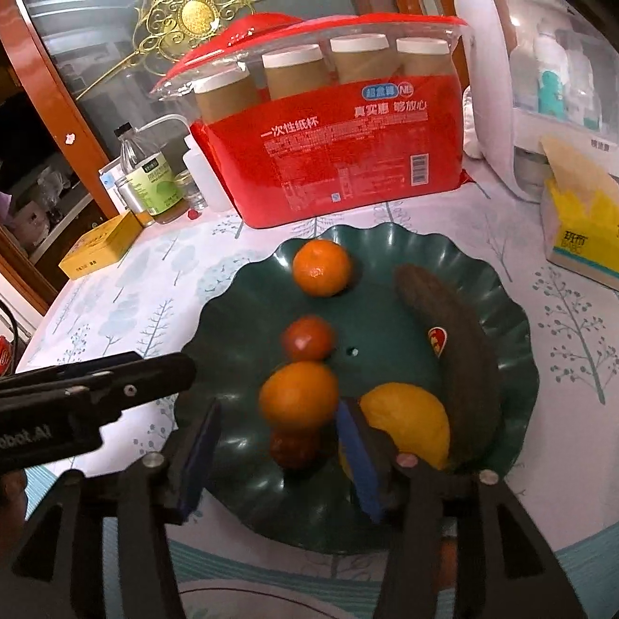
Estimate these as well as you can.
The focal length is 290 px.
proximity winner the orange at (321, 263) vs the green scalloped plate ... The green scalloped plate.
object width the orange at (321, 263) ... 4.5 cm.
